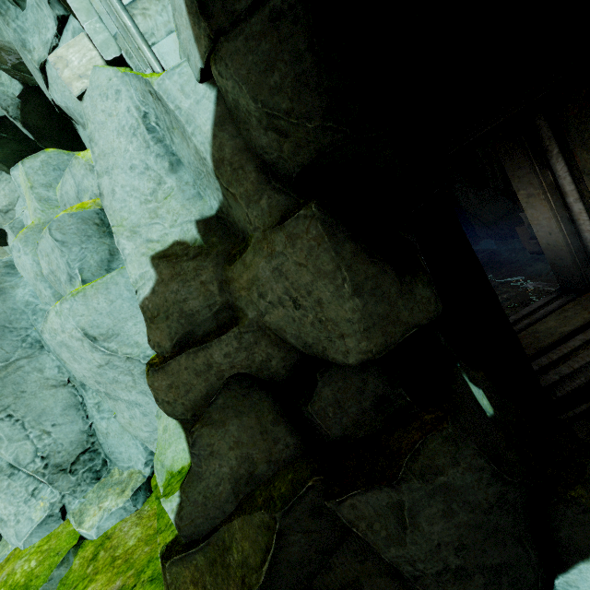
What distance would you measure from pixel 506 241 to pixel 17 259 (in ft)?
39.7

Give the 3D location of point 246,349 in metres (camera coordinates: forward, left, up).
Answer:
(3.08, 0.51, -0.57)

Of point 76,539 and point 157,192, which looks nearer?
point 157,192

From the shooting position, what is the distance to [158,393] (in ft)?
10.6

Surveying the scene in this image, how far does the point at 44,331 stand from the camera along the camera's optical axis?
4.45 meters

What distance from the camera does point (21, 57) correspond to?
14.4ft

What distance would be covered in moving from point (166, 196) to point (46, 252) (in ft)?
10.1

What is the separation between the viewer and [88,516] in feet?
16.4

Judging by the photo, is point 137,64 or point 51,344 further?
point 51,344

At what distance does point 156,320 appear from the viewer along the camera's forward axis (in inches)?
127

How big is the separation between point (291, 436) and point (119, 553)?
3726mm

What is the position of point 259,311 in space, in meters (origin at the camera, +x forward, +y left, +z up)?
(2.94, 0.35, -0.16)

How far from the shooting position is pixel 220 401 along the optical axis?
3.10 meters

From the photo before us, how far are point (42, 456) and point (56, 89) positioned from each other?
5934 millimetres

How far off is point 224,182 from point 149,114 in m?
1.24

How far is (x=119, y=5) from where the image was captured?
276cm

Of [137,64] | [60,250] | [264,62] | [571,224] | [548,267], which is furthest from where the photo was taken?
[548,267]

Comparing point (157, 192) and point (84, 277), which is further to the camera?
point (84, 277)

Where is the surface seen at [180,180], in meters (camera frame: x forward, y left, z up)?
(3.22, 1.25, 1.25)

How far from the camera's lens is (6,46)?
4266 mm

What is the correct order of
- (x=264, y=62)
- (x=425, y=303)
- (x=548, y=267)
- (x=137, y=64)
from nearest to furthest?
(x=264, y=62) < (x=425, y=303) < (x=137, y=64) < (x=548, y=267)

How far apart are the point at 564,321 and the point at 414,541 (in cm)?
454

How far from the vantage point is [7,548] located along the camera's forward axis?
18.3 ft
